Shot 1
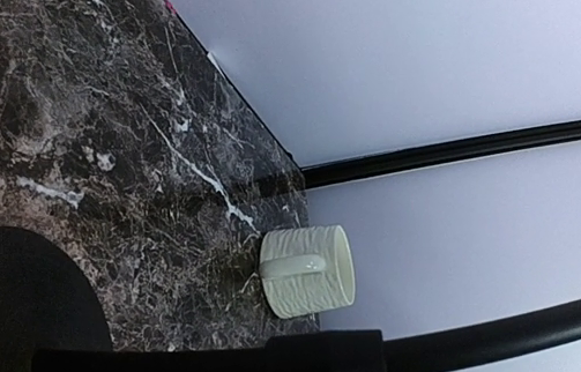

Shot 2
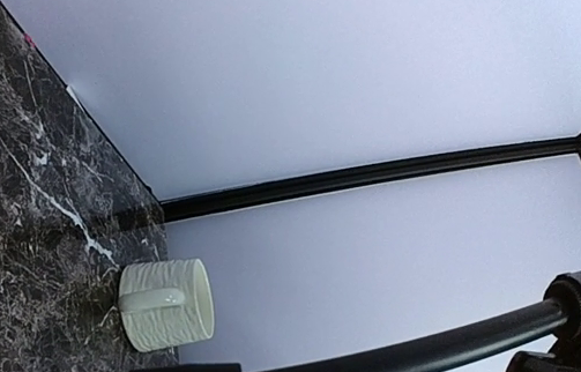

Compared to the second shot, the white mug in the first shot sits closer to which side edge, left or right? right
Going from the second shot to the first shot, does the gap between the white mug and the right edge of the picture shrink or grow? shrink
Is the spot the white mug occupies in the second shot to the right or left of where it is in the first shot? left
